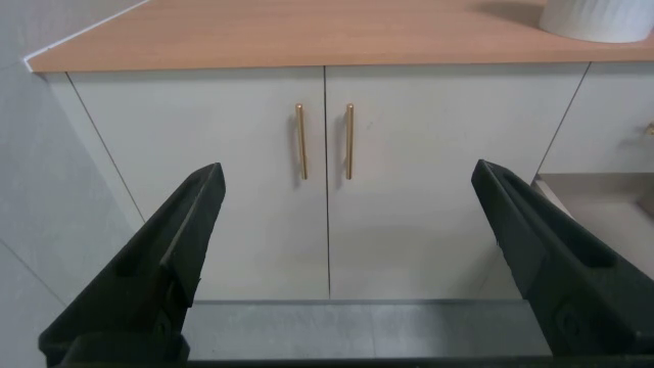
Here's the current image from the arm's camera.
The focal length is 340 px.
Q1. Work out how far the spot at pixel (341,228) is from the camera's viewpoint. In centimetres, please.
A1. Around 74.4 cm

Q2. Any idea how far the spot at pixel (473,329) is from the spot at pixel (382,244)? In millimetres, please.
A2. Around 449 mm

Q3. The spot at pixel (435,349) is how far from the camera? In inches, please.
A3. Around 36.6 in

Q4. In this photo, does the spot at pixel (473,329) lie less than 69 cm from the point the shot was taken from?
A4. No

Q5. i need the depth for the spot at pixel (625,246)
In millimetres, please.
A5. Around 716 mm

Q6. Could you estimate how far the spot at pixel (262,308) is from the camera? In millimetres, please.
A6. Around 1020 mm

